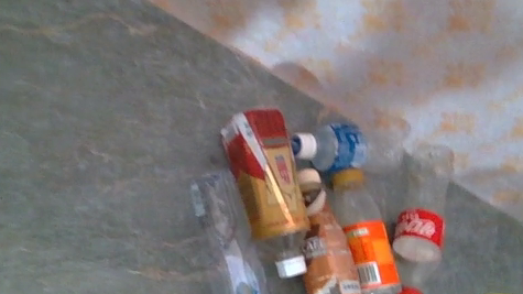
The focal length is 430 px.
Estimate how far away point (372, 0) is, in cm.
48.6
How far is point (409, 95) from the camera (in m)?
0.60
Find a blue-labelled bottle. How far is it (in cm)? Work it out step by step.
Position in the image: (238, 282)
Opposite edges: (209, 270), (258, 259)
Span in the image = √((258 - 209)² + (270 - 259)²) = 50 px
Actual span ≈ 4.8 cm
Depth = focal length · actual span / span in the image = 430 · 4.8 / 50 = 41.3 cm
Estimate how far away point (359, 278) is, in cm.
49.7
